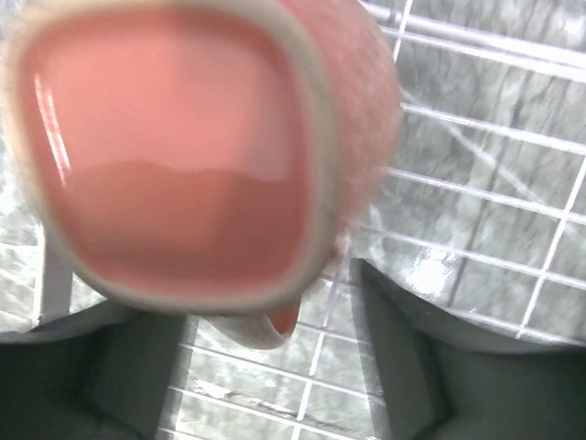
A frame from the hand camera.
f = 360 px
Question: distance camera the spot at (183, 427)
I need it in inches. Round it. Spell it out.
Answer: Nine inches

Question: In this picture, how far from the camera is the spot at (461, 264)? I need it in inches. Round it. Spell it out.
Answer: Eight inches

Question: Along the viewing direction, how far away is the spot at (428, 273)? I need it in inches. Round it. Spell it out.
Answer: Eight inches

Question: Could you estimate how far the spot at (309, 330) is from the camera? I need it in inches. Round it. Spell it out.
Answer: Nine inches

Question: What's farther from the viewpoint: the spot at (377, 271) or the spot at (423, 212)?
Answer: The spot at (423, 212)

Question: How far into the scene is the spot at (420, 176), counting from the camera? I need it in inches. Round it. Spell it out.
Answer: Eight inches

